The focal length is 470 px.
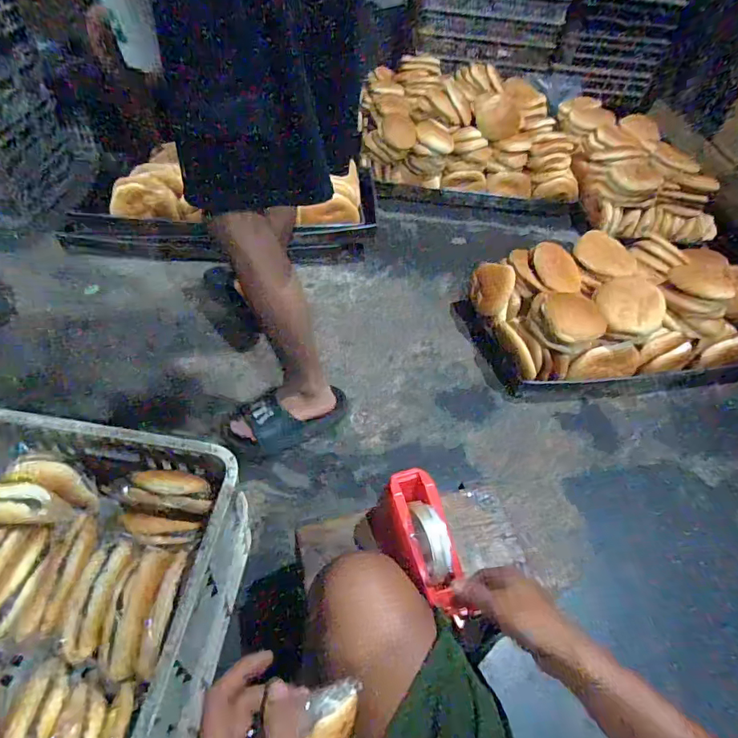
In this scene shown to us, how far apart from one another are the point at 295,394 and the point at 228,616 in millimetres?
397

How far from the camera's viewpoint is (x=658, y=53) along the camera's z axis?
1.746 m

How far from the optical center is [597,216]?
1538 mm

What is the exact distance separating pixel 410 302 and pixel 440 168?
58.6 cm

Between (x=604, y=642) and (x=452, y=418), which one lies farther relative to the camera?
(x=452, y=418)

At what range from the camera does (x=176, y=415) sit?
1.002 meters

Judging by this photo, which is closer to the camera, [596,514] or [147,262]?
[596,514]

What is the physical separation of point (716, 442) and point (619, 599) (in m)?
0.408

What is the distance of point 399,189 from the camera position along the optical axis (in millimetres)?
1575

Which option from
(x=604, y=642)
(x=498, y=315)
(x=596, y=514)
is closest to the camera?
(x=604, y=642)

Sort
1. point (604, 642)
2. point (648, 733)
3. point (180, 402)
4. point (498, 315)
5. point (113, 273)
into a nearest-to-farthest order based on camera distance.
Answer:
point (648, 733)
point (604, 642)
point (180, 402)
point (498, 315)
point (113, 273)

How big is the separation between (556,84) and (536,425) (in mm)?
1618

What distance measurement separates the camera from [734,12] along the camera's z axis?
149.5 cm

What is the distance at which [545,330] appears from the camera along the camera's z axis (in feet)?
3.405

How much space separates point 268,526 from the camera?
864 millimetres

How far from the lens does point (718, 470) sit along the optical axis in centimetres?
96.7

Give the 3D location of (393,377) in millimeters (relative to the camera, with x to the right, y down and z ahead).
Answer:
(58, 19, 1129)

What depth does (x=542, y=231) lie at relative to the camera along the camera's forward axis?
161.8 cm

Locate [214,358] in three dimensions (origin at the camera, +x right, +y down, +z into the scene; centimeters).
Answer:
(-37.9, -2.7, 114.0)

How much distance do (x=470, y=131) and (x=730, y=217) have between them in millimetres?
907

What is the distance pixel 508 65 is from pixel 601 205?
0.824 metres

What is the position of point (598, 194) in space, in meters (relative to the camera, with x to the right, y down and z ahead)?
(0.738, -0.564, 1.501)

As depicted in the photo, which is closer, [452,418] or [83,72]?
[452,418]
